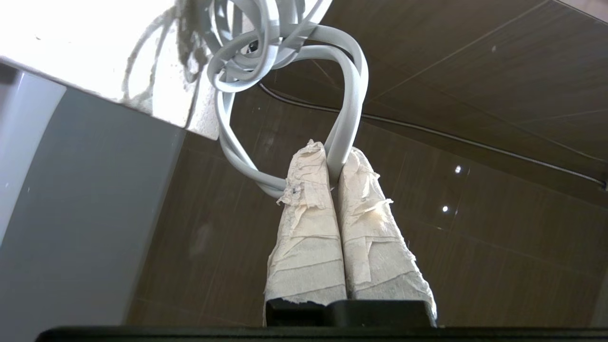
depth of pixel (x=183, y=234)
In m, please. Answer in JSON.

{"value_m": 0.97}

